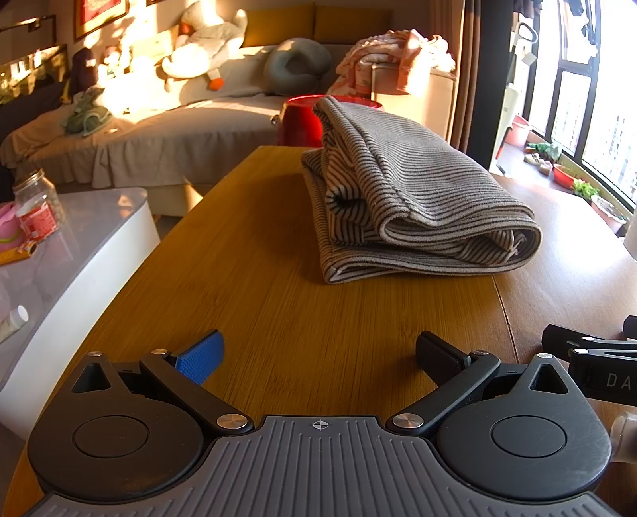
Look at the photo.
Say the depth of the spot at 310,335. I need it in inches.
The spot at 310,335 sits about 6.3 in away.
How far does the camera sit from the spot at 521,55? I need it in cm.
110.8 cm, roughly.
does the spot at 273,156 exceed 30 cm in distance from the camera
yes
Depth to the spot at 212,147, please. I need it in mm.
Somewhere near 919 mm.
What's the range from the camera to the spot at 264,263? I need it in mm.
About 209 mm.
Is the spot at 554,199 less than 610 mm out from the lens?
yes
